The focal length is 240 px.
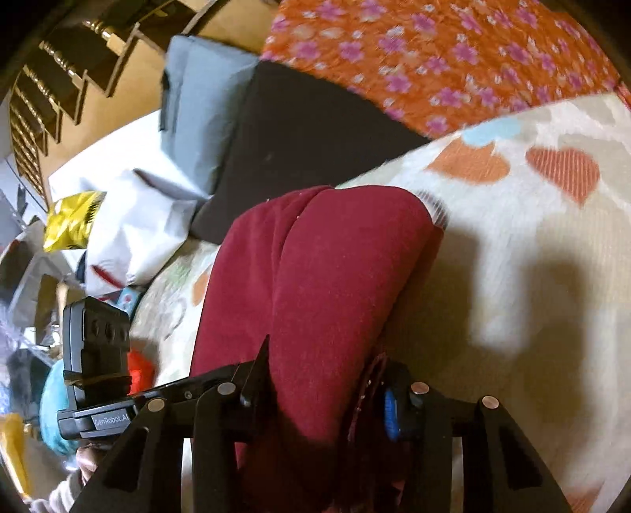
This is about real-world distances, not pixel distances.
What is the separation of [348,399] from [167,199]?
29.21 inches

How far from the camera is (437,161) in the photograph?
25.0cm

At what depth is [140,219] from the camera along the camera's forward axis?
0.55 m

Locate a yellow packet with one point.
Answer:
(71,221)

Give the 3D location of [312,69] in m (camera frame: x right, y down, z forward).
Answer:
(-0.007, -0.278, 0.237)

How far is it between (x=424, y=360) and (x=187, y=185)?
77.7 centimetres

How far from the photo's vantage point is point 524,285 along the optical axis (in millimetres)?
127

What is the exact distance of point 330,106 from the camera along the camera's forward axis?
28.2cm

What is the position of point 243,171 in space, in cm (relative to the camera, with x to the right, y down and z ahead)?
(-14.4, -20.6, 42.6)

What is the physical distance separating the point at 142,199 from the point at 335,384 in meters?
0.75

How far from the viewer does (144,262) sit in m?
0.59

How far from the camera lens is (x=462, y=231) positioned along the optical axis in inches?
7.19

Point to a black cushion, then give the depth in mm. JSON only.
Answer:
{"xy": [300, 138], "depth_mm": 338}

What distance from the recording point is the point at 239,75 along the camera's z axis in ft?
0.87

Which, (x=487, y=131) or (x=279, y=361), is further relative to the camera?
(x=487, y=131)

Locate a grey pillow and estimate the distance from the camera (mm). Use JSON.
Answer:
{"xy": [201, 103], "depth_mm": 317}

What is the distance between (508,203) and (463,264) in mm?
79

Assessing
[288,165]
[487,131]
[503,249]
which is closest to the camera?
[503,249]

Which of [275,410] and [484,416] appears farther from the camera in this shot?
[275,410]

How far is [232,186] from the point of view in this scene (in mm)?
465
